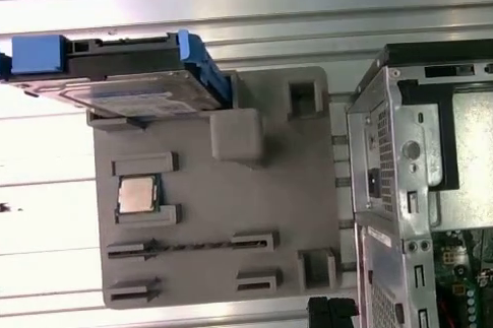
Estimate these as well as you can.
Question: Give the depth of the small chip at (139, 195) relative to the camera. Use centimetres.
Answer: 35.6 cm.

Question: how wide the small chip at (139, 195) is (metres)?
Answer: 0.035 m.

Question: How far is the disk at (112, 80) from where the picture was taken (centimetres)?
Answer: 22.6 cm.

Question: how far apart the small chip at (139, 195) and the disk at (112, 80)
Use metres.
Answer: 0.155 m.

